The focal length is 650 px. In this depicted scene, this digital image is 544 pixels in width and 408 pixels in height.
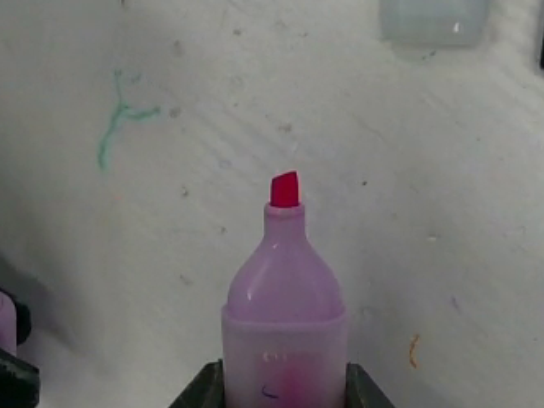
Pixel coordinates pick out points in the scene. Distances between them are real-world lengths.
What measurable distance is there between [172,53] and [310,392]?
3.70 inches

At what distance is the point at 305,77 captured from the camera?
15.8 cm

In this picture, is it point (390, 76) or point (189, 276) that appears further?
point (189, 276)

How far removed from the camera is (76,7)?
17.2 centimetres

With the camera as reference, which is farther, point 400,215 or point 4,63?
point 4,63

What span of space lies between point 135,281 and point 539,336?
0.106 m

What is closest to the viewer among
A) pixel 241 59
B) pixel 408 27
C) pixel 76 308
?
pixel 408 27

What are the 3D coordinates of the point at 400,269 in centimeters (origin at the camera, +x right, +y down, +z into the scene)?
(3.2, 1.6, 15.8)

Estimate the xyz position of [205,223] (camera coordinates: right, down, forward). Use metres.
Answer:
(-0.017, 0.005, 0.170)

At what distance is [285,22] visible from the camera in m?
0.158

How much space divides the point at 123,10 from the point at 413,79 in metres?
0.074

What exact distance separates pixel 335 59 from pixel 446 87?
0.027 metres

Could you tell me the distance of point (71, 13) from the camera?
0.172 metres

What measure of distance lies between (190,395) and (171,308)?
0.195 ft

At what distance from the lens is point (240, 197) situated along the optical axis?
0.546ft

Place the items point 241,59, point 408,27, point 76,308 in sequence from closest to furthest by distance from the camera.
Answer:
1. point 408,27
2. point 241,59
3. point 76,308

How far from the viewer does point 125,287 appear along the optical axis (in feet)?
0.588

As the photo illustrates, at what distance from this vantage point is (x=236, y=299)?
0.115 meters

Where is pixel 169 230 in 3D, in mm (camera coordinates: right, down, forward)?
(-27, 7, 173)

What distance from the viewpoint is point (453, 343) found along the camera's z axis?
157 millimetres

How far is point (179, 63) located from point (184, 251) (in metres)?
0.048

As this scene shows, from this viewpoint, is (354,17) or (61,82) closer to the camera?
(354,17)

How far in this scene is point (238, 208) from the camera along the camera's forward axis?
0.548 ft
